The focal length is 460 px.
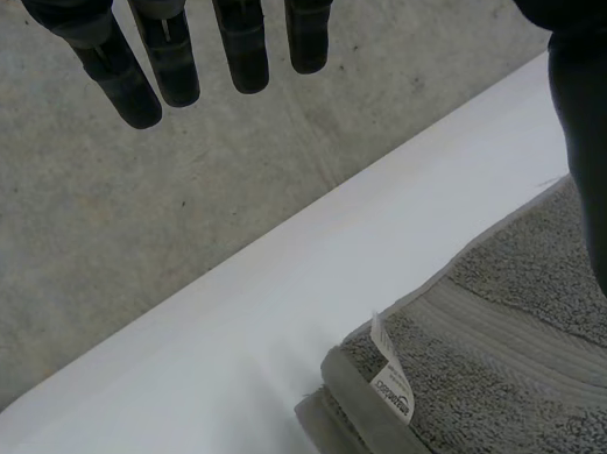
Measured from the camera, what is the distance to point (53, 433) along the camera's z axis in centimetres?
44.5

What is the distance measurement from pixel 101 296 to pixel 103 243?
0.07 metres

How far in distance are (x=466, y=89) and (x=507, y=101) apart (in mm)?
127

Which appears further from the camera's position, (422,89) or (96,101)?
(422,89)

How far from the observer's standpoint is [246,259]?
0.62 metres

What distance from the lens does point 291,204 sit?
69.4cm

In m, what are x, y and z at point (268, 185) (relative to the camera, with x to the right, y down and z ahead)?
(-0.051, -0.060, 0.679)

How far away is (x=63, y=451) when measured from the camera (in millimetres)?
402

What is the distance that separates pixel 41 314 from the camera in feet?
1.95

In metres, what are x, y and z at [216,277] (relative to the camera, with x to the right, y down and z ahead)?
(-0.116, 0.068, 0.616)

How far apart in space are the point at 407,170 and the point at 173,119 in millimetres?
322

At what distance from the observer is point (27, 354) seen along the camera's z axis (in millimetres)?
594

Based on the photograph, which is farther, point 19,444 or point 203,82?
point 203,82

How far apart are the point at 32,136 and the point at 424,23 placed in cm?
59.4

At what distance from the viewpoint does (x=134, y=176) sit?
614 millimetres

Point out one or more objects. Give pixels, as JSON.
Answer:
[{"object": "label", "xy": [388, 381]}]

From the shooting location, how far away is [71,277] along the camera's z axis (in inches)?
23.69

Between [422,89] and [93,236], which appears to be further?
[422,89]
